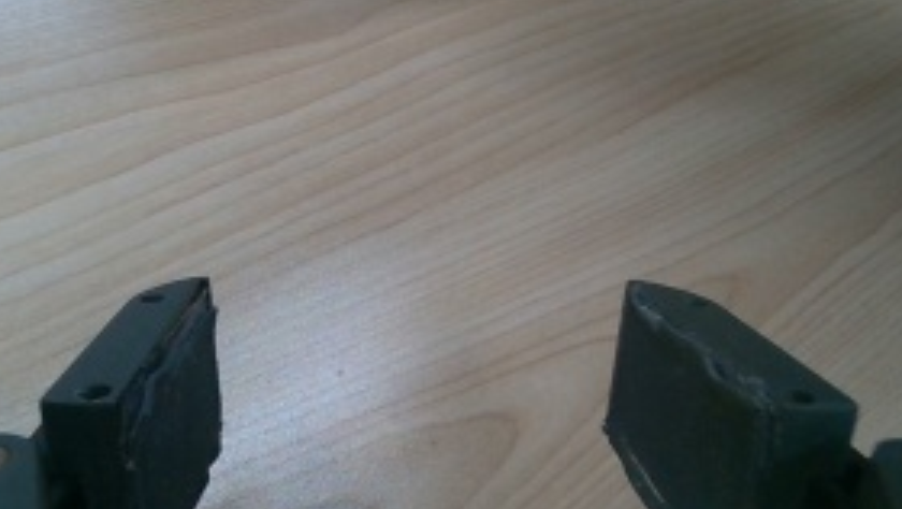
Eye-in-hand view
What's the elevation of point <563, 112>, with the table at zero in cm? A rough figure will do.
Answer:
0
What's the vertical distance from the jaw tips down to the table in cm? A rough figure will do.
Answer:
4
